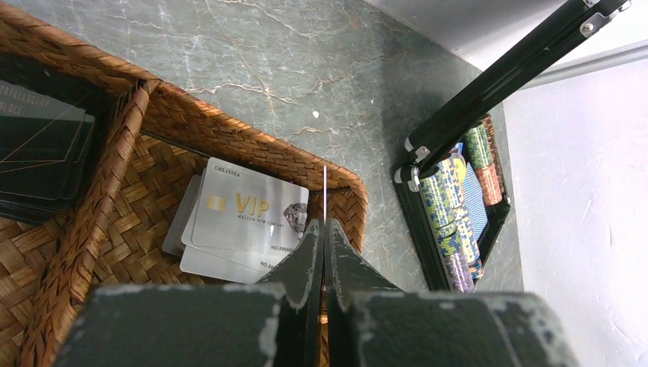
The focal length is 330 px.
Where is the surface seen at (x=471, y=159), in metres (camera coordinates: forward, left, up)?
(0.533, -0.228, 0.041)

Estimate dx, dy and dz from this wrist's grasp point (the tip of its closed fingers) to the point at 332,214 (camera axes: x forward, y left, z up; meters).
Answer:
(0.099, -0.004, -0.004)

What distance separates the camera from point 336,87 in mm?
342

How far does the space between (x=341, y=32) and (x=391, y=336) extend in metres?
0.37

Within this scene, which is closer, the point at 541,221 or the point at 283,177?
the point at 283,177

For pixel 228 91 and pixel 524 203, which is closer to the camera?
pixel 228 91

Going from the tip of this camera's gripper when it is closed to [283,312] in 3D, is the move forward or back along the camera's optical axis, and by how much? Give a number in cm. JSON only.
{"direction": "back", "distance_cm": 11.2}

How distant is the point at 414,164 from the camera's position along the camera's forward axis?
1.254ft

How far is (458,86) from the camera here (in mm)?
582

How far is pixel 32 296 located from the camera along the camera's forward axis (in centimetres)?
16.0

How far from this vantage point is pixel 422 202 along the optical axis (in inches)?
15.28

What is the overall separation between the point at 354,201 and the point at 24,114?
0.589 ft

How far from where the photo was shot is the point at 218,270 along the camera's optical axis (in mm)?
202

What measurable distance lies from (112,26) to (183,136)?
0.08 meters

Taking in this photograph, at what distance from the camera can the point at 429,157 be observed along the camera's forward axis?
381mm

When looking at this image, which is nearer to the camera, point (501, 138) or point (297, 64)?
point (297, 64)

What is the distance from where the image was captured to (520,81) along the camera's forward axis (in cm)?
26.9

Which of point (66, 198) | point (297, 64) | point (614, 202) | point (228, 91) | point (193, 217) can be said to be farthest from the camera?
point (614, 202)

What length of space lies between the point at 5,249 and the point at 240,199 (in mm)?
115

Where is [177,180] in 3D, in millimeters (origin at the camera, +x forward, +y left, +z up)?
(216, 99, 3)

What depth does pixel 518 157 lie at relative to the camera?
791mm

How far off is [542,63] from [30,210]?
1.101 ft

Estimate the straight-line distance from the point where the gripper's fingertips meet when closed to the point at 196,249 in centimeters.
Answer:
9.0

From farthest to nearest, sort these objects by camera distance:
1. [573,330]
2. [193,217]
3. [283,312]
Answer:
[573,330] → [193,217] → [283,312]

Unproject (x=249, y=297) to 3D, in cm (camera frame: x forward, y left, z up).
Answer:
(3.3, 0.8, -1.1)

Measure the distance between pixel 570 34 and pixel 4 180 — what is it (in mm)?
339

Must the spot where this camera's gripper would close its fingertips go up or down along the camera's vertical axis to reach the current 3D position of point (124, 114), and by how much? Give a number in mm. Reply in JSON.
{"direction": "up", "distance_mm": 49}
